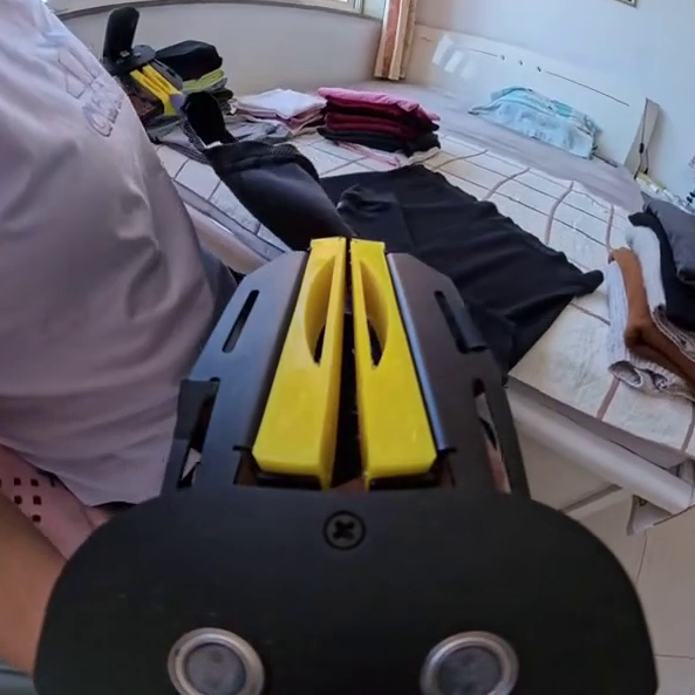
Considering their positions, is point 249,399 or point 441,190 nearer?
point 249,399

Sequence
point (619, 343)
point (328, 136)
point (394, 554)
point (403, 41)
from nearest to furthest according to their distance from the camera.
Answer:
point (394, 554) → point (619, 343) → point (328, 136) → point (403, 41)

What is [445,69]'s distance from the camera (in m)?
2.19

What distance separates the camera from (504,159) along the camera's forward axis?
1218mm

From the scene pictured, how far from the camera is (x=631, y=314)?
470 mm

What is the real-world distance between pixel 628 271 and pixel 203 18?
2170 millimetres

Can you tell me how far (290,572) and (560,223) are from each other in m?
1.14

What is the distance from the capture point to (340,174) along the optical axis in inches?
34.19

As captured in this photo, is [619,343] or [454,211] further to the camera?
[454,211]

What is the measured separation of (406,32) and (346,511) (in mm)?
3418

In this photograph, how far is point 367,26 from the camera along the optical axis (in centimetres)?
184.7

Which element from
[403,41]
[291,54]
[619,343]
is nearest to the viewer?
[619,343]

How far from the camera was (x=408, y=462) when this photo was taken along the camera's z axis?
0.212 feet

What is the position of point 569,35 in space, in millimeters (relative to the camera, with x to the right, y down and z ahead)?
(1831, -2385, 1426)

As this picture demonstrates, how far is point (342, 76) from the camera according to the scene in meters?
1.99

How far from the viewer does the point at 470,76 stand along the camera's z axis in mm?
2123

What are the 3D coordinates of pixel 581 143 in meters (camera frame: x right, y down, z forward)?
(1.695, -1.363, 1.645)

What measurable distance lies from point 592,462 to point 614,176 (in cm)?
198.9

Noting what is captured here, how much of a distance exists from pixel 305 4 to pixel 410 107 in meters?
1.74

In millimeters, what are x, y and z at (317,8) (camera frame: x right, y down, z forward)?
(-231, -2324, 1460)

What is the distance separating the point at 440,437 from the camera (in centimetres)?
6.7

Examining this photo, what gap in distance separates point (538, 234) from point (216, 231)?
0.92 meters

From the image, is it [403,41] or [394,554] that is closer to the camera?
[394,554]
